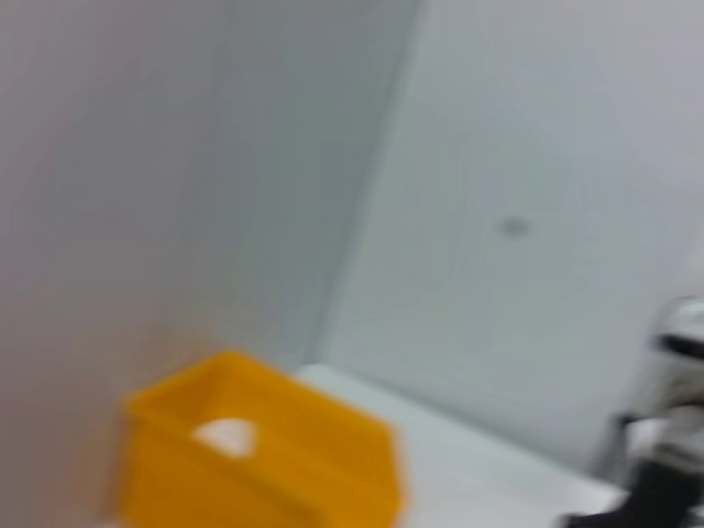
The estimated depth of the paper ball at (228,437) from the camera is 0.605 m.
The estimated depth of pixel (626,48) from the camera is 0.745 m.
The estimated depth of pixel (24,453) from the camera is 0.438 m.
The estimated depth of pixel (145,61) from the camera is 0.403 m.
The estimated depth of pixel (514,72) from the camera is 0.784 m.
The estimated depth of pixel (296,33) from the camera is 0.555 m.
